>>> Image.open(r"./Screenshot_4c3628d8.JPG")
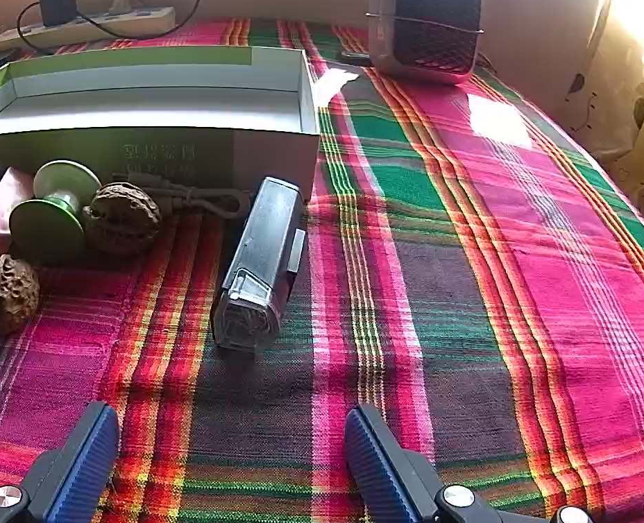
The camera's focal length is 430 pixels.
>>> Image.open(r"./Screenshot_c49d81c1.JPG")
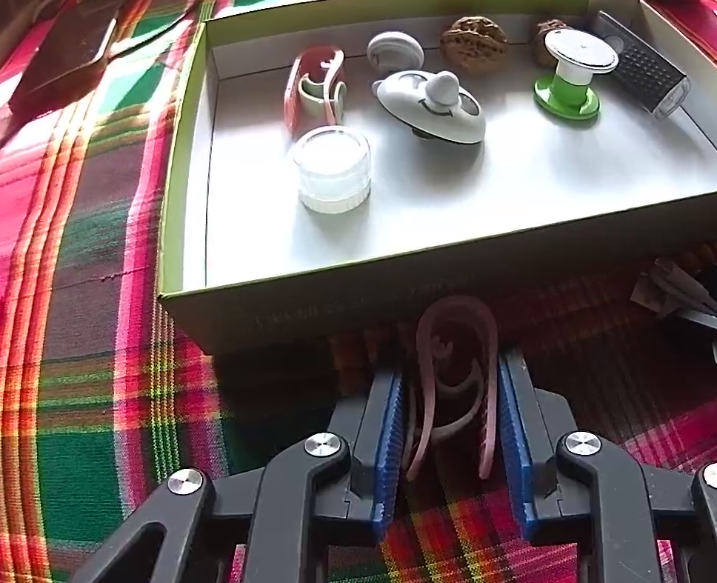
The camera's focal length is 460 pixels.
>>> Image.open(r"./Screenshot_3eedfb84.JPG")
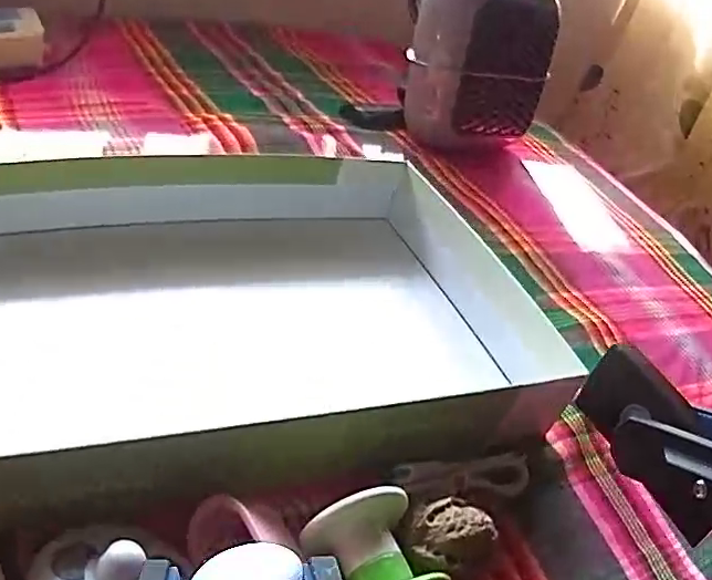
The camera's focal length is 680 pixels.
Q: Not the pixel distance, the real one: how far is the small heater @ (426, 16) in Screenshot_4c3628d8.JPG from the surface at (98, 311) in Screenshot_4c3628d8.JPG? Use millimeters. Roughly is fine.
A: Best guess: 372 millimeters.
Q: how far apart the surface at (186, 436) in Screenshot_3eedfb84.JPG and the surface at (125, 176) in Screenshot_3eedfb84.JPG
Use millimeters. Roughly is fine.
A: It comes to 146 millimeters.
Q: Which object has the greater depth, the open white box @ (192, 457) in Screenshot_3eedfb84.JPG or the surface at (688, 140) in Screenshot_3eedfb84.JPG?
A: The farther one is the surface at (688, 140) in Screenshot_3eedfb84.JPG.
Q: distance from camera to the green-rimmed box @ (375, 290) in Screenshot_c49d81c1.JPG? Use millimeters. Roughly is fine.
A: The green-rimmed box @ (375, 290) in Screenshot_c49d81c1.JPG sits about 119 millimeters away.
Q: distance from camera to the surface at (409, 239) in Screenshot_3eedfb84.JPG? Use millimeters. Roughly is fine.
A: The depth is 339 millimeters.
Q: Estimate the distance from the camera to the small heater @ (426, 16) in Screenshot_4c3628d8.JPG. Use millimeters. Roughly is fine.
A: 345 millimeters from the camera.
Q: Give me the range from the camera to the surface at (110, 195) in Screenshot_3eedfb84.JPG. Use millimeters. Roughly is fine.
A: Looks like 274 millimeters.
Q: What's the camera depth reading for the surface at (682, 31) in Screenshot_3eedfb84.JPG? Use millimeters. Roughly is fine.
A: Roughly 736 millimeters from the viewpoint.
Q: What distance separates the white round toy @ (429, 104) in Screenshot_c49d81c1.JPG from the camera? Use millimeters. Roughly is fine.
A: Approximately 155 millimeters.
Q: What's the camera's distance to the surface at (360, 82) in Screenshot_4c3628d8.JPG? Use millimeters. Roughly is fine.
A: About 359 millimeters.
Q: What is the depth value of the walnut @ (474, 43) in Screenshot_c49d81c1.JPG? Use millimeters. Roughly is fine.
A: That's 177 millimeters.
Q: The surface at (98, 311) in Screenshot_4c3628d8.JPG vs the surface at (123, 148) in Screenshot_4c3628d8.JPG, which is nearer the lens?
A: The surface at (98, 311) in Screenshot_4c3628d8.JPG, I think.
